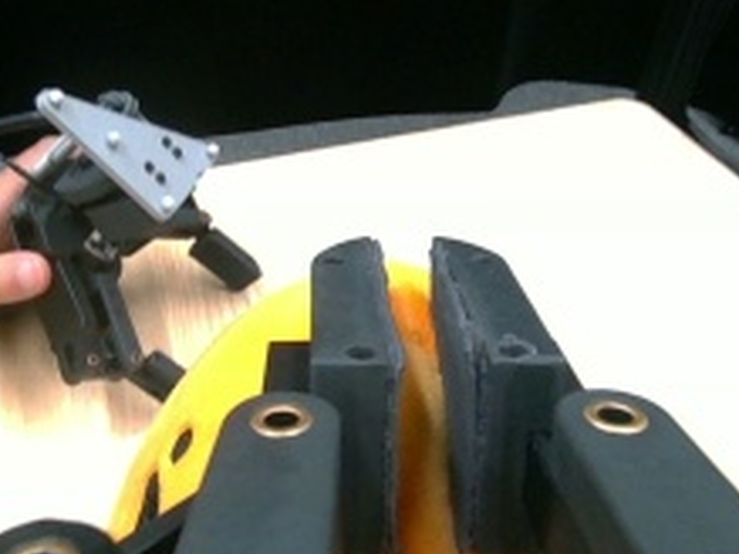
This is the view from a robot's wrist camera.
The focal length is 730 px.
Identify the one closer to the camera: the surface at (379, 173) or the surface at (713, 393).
The surface at (713, 393)

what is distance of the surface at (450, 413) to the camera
9.4 cm

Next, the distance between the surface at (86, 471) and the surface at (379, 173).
28.6 cm

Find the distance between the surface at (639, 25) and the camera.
150.0 cm

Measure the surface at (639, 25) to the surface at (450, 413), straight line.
159.8 cm

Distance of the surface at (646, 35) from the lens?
152.5 cm

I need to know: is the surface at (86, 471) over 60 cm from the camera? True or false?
False

